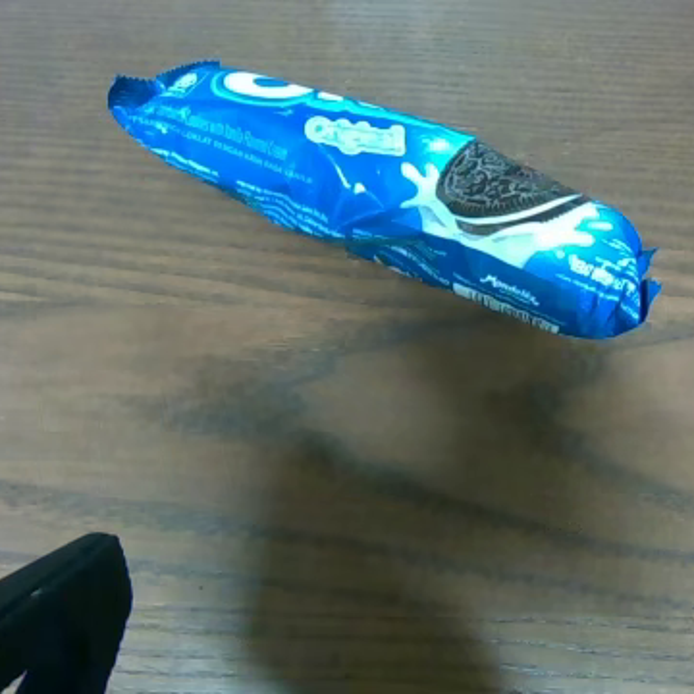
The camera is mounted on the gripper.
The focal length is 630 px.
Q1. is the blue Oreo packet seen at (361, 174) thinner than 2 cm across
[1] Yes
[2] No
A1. [2] No

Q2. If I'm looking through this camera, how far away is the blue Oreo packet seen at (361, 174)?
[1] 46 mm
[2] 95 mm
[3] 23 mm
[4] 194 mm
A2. [4] 194 mm

